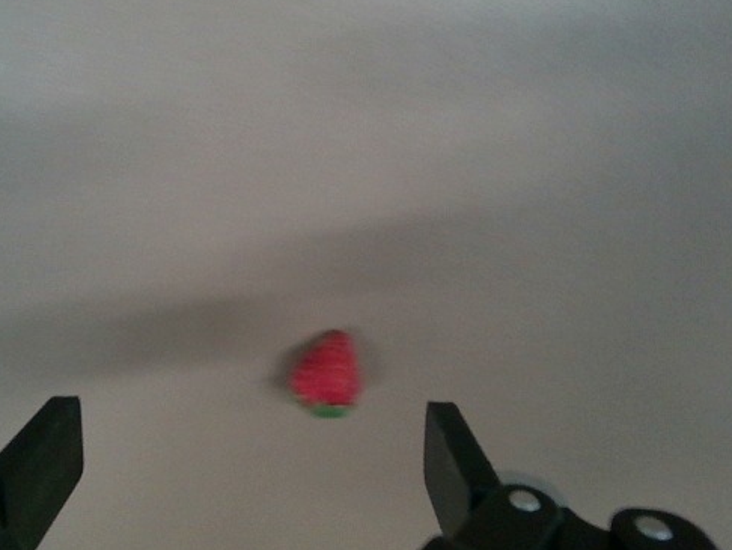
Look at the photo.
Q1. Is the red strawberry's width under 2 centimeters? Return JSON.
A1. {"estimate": false}

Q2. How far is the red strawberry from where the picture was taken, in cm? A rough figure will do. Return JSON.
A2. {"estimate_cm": 26}

